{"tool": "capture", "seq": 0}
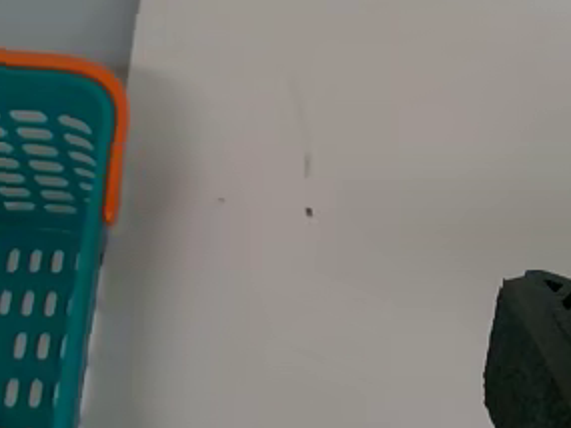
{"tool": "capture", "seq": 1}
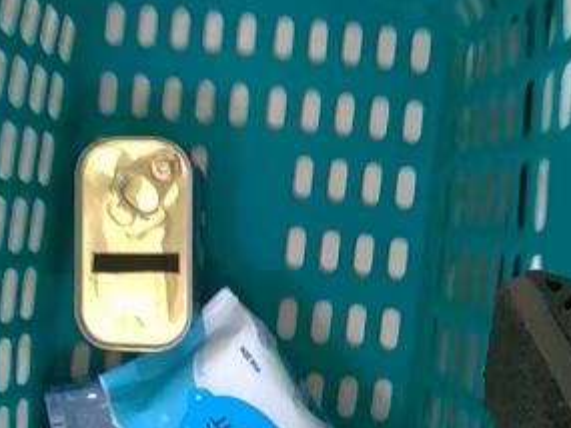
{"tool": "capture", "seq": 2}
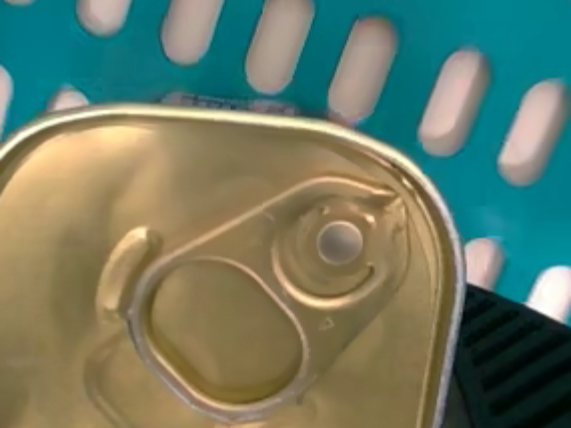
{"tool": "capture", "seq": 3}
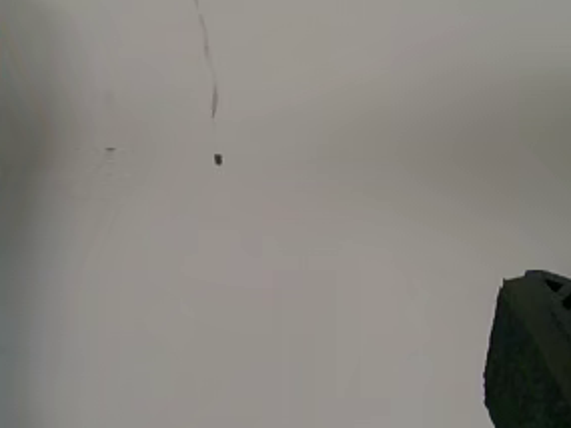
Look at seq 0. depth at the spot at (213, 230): 19.5 in.
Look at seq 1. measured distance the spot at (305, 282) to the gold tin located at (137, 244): 3.7 in.
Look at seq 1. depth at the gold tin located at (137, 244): 14.7 in.
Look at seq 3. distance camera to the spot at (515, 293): 4.2 in.
